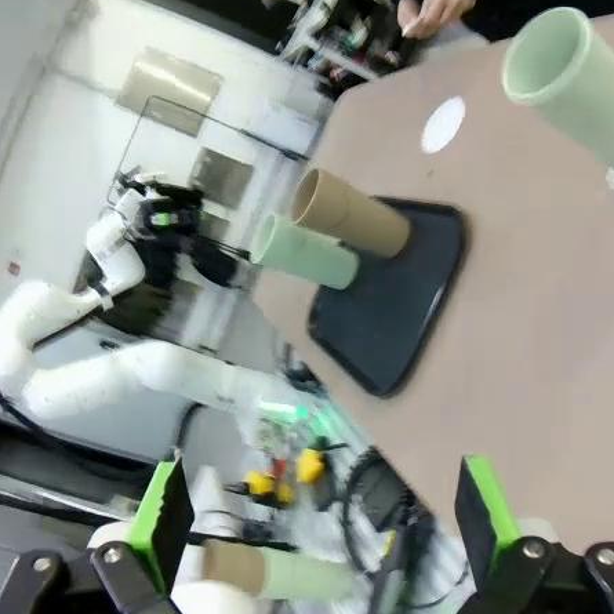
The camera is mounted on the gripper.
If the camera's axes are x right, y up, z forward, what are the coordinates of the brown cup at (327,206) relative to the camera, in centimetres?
2.4, 16.5, 63.0
